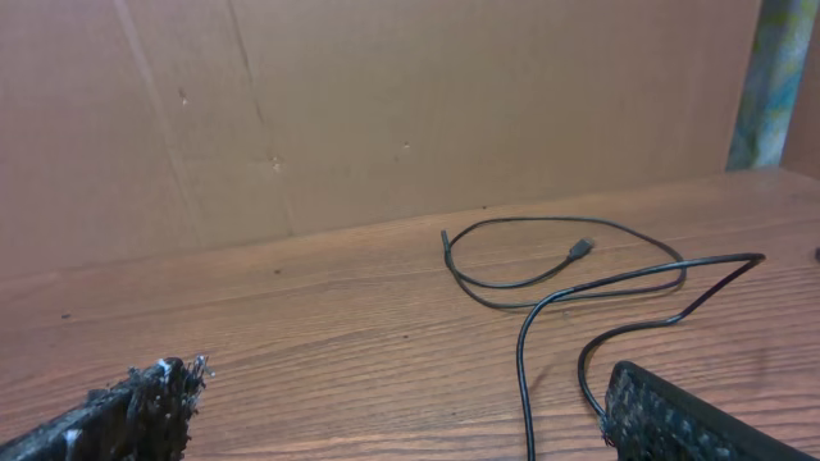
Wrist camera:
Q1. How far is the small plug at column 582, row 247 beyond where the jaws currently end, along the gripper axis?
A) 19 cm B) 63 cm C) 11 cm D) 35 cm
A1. D)

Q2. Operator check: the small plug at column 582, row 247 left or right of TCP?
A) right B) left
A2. A)

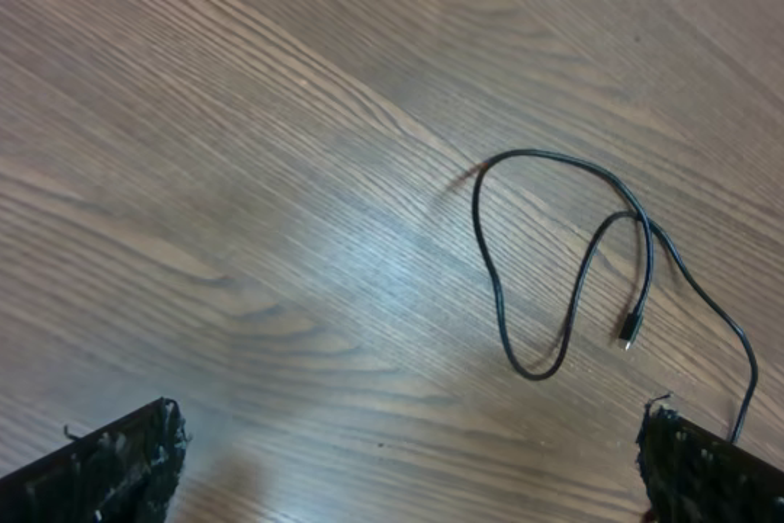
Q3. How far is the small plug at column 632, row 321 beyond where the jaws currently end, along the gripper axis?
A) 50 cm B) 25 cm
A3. B)

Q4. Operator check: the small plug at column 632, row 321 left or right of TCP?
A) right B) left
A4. A)

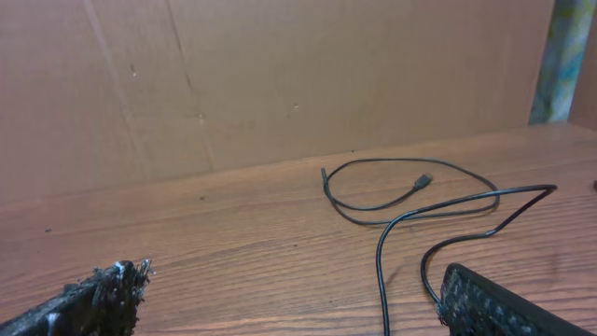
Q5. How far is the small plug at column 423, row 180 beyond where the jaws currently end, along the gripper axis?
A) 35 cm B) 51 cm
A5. A)

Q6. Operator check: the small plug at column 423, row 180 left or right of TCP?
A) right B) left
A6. A)

